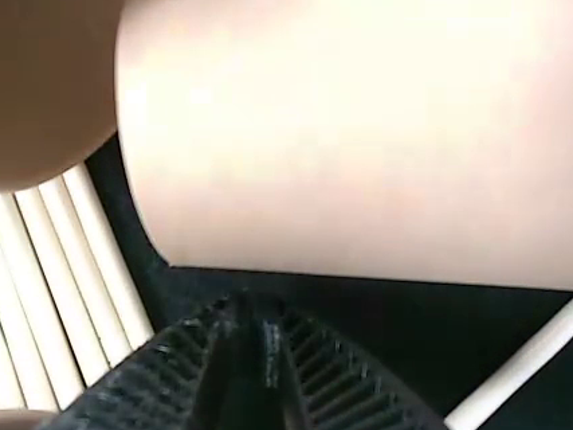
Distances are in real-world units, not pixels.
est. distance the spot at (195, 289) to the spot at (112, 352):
1 in.
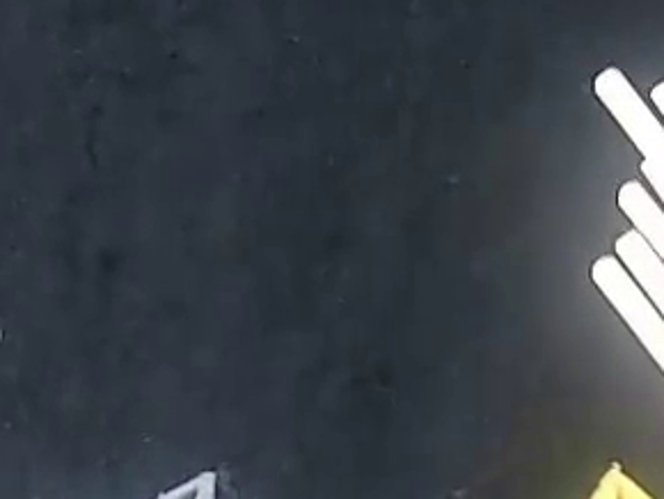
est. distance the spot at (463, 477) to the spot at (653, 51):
4 in.
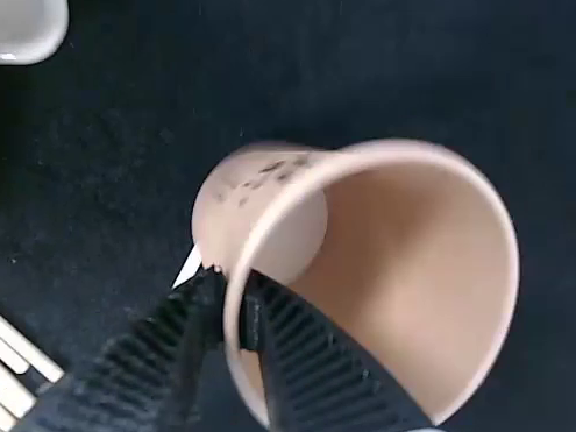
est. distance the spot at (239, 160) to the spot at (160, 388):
4 in.
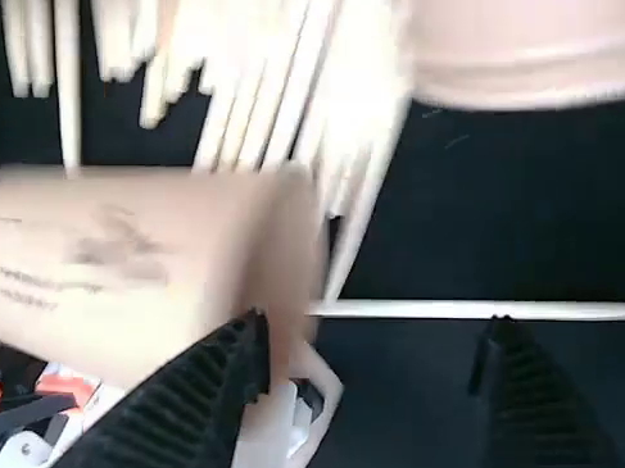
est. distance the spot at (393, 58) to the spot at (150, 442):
5 in.
